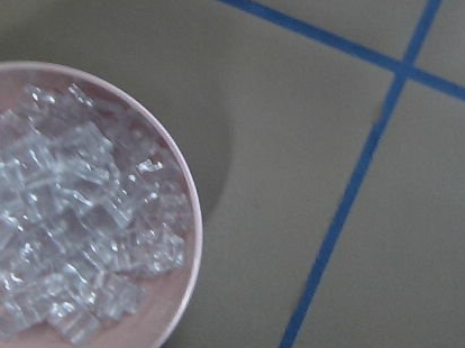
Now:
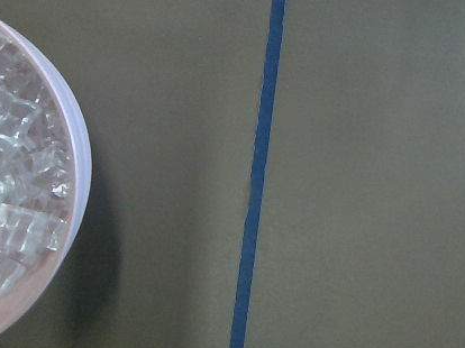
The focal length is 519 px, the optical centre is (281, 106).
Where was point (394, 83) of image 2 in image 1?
[453, 231]
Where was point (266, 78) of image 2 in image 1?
[346, 198]
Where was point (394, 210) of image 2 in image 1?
[422, 338]
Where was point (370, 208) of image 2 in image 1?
[402, 331]
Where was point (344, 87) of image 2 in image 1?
[410, 223]
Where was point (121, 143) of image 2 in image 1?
[203, 221]
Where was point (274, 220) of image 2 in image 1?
[318, 321]
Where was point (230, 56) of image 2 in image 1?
[320, 171]
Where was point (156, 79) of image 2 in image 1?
[250, 173]
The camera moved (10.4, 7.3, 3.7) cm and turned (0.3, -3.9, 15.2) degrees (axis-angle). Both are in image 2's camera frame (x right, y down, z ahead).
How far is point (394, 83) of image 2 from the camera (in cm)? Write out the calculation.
Same point in image 1: (453, 231)
Lens distortion: small
Without the rotation = (453, 231) rotated by (-0.3, 3.9, -15.2) degrees = (521, 182)
Disparity in x = 521 - 394 = 127 px
Pixels from centre = 521 - 281 = 240 px
Depth = (focal length * move right - pixels from centre * move ahead) / disparity = (519 * 10.4 - 240 * 3.7) / 127 = (5397.6 - 888) / 127 = 4509.6 / 127 = 35.5 cm
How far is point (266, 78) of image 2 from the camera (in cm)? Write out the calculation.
Same point in image 1: (346, 198)
Lens distortion: small
Without the rotation = (346, 198) rotated by (-0.3, 3.9, -15.2) degrees = (405, 177)
Disparity in x = 405 - 266 = 139 px
Pixels from centre = 405 - 281 = 124 px
Depth = (focal length * move right - pixels from centre * move ahead) / disparity = (519 * 10.4 - 124 * 3.7) / 139 = (5397.6 - 458.8) / 139 = 4938.8 / 139 = 35.5 cm
